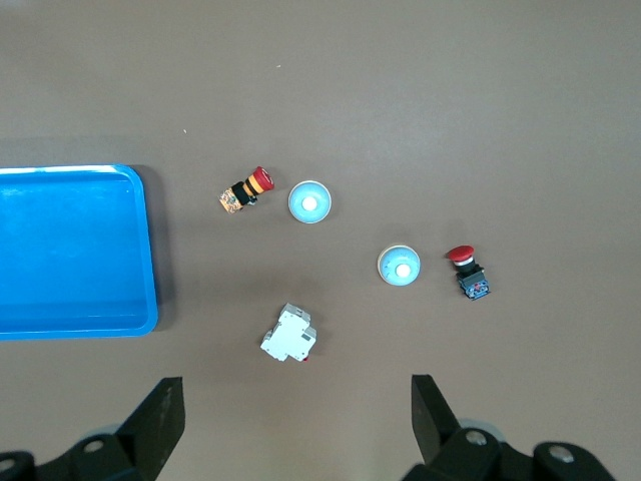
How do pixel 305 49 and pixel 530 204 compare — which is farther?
pixel 530 204

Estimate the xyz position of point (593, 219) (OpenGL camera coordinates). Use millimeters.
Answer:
(413, 34, -586)

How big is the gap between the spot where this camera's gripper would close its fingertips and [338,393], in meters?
0.520

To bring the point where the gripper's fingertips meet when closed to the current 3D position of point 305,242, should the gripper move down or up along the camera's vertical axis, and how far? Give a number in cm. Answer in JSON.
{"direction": "up", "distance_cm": 6.0}

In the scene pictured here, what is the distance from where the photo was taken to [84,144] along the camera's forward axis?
22.67 inches

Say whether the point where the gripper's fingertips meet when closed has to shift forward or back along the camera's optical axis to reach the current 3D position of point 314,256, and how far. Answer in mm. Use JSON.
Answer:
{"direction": "forward", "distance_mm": 439}

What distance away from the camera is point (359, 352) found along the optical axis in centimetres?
63.1

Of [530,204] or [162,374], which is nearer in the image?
[530,204]

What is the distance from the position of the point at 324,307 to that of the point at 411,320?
141 millimetres

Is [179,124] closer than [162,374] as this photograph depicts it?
Yes

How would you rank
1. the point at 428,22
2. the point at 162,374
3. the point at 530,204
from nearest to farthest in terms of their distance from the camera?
1. the point at 428,22
2. the point at 530,204
3. the point at 162,374

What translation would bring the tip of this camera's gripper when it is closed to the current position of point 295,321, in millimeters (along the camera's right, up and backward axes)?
(-30, -60, -423)

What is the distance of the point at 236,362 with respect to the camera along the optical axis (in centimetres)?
63.7

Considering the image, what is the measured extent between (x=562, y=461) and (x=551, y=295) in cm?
60.0

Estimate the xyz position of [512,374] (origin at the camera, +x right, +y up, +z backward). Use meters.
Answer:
(0.312, -0.218, -0.634)

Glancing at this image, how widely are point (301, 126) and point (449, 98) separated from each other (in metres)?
0.217

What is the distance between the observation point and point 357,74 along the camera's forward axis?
0.553 m

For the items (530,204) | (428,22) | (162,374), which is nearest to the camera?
(428,22)

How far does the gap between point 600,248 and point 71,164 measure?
32.27 inches

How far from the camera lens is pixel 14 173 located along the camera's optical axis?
0.560 metres

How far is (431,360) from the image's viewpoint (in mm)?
632

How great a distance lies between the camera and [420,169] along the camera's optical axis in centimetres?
57.7

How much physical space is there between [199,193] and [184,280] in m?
0.139

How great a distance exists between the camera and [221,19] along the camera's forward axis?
54.2 centimetres

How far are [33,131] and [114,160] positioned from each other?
126 mm

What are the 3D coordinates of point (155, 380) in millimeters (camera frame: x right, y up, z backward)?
(-280, -232, -645)

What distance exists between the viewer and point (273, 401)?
650mm
